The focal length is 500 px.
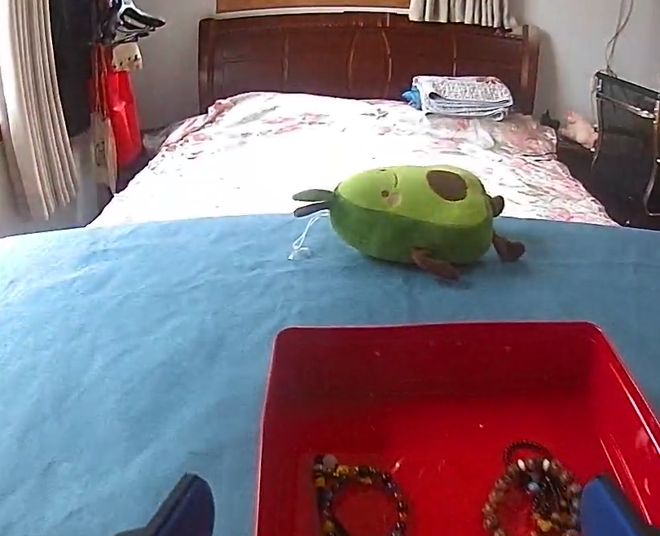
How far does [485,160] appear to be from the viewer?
196.6 cm

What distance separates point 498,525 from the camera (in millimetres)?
273

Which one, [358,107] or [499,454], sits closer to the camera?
[499,454]

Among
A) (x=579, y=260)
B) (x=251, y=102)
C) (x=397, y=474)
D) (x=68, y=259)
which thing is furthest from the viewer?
(x=251, y=102)

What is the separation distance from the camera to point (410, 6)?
2.370 m

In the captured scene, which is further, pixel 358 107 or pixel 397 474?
pixel 358 107

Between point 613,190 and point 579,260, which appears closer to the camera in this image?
point 579,260

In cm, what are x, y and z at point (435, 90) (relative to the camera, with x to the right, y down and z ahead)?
(47.1, -85.7, 224.3)

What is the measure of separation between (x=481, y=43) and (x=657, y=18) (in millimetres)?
1183

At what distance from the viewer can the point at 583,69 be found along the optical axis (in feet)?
8.292

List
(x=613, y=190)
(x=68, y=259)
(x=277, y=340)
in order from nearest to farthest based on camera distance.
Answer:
(x=277, y=340) → (x=68, y=259) → (x=613, y=190)

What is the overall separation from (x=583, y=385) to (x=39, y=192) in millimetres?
1948

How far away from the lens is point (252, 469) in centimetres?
33.0

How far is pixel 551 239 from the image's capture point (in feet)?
2.043

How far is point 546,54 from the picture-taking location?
2.518m

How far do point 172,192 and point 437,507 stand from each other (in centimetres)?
157.8

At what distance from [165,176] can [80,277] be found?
4.446ft

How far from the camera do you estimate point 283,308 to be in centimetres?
50.0

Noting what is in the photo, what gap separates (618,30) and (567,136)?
80.6cm

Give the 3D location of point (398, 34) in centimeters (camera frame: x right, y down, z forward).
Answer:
(32.5, -126.5, 247.4)

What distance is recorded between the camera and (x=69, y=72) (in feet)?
6.171

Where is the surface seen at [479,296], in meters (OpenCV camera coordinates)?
(0.155, 0.028, 0.506)

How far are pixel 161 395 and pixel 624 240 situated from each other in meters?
0.628
